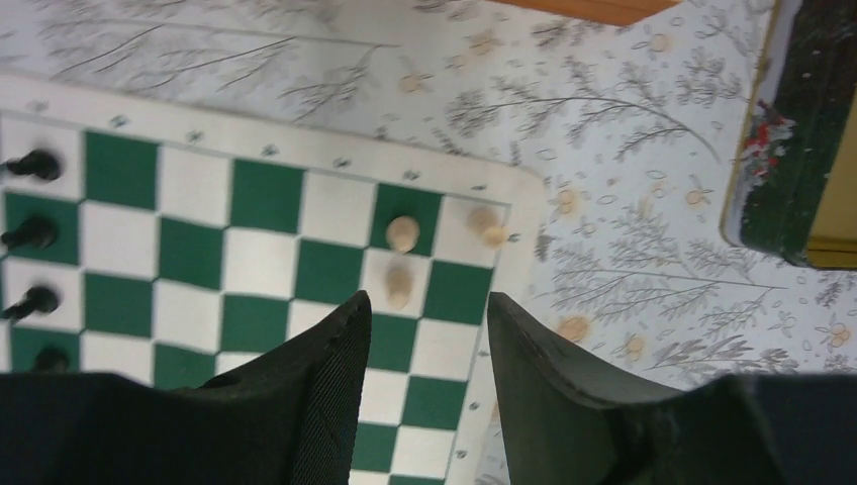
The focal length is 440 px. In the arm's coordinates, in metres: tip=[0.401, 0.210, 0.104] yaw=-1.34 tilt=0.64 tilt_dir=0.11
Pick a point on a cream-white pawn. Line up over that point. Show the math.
Cream-white pawn: at (402, 229)
Going straight down, the gripper lands at: (416, 242)
Gap right in the image ≈ -0.007 m
Gap up in the image ≈ 0.007 m
Image right, in the arm's axes = (cos(yaw), sin(yaw)) = (cos(-1.34), sin(-1.34)) = (0.229, -0.973)
Image up, in the arm's axes = (-sin(yaw), cos(yaw)) = (0.973, 0.229)
Move = gap right × image right + gap up × image up = -0.007 × (0.229, -0.973) + 0.007 × (0.973, 0.229) = (0.005, 0.008) m
Target = tip + move = (0.401, 0.210) + (0.005, 0.008) = (0.406, 0.218) m
Length of the move = √(0.005² + 0.008²) = 0.009 m
Lined up to begin with (within 0.02 m)? 0.009 < 0.02, so yes
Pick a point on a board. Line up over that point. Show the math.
Board: at (221, 211)
Going straight down, the gripper lands at: (416, 242)
Gap right in the image ≈ -0.102 m
Gap up in the image ≈ 0.018 m
Image right, in the arm's axes = (cos(yaw), sin(yaw)) = (cos(-1.34), sin(-1.34)) = (0.229, -0.973)
Image up, in the arm's axes = (-sin(yaw), cos(yaw)) = (0.973, 0.229)
Move = gap right × image right + gap up × image up = -0.102 × (0.229, -0.973) + 0.018 × (0.973, 0.229) = (-0.006, 0.103) m
Target = tip + move = (0.401, 0.210) + (-0.006, 0.103) = (0.395, 0.313) m
Length of the move = √((-0.006)² + 0.103²) = 0.103 m
Lined up to begin with (within 0.02 m)? 0.103 ≥ 0.02, so no
